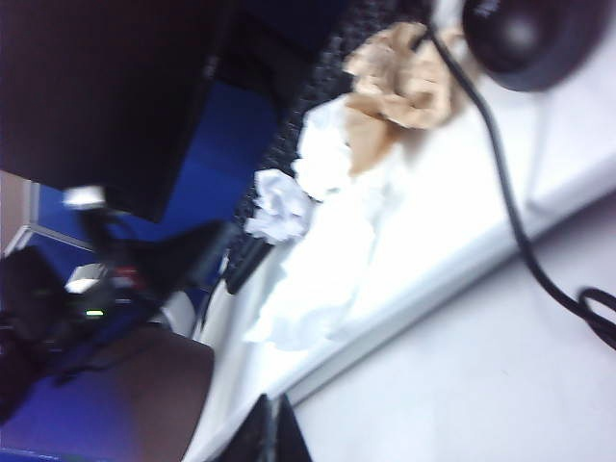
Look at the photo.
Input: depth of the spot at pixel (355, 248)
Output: 28.5 centimeters
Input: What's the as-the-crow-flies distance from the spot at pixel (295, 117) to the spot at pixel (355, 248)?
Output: 26.8 centimeters
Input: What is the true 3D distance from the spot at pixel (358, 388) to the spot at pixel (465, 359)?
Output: 11.0 centimeters
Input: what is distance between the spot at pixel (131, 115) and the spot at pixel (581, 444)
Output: 53.8 centimeters
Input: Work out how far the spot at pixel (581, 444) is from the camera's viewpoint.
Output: 17.8 centimeters
